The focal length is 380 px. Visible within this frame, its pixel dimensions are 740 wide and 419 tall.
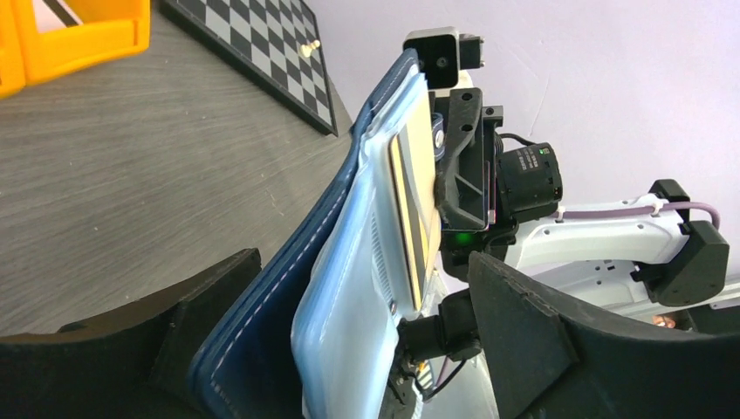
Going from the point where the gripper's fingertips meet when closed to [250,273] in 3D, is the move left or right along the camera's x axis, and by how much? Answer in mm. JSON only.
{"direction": "left", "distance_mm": 40}

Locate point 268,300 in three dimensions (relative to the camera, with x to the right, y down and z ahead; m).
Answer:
(-0.022, 0.020, 0.082)

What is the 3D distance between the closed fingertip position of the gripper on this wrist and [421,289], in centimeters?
3.2

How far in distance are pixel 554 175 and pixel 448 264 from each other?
0.131m

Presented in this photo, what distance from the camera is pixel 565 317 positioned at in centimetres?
7.9

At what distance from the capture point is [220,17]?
0.458m

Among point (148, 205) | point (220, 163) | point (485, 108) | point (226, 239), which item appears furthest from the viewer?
point (220, 163)

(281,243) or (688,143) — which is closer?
(281,243)

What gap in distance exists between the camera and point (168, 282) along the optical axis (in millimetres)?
297

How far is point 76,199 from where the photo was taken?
25.9 centimetres

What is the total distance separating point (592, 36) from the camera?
66.1cm

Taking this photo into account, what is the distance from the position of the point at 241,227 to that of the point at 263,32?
315 mm

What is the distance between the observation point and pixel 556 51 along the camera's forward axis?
683 mm

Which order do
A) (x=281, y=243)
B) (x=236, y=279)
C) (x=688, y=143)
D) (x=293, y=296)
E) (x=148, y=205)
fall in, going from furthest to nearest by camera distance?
(x=688, y=143)
(x=281, y=243)
(x=148, y=205)
(x=236, y=279)
(x=293, y=296)

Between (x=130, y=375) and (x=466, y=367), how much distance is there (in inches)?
32.27

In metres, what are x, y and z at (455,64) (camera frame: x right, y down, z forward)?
(0.066, -0.112, 0.289)

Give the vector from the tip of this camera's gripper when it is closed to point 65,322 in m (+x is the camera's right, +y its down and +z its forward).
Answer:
(-0.183, 0.050, 0.078)

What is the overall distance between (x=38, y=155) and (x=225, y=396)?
0.887ft

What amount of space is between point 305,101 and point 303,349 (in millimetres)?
546

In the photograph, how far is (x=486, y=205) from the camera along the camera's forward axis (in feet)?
0.836

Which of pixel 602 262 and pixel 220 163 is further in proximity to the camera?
pixel 602 262

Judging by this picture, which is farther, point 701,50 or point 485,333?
point 701,50

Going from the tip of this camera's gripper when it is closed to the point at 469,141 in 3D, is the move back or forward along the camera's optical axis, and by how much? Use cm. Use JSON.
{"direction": "forward", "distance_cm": 10.6}

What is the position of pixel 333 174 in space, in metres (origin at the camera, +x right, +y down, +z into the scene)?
(-0.059, -0.060, 0.620)

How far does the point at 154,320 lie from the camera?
78mm

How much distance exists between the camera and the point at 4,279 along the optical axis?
211 mm

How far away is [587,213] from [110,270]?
43.2 cm
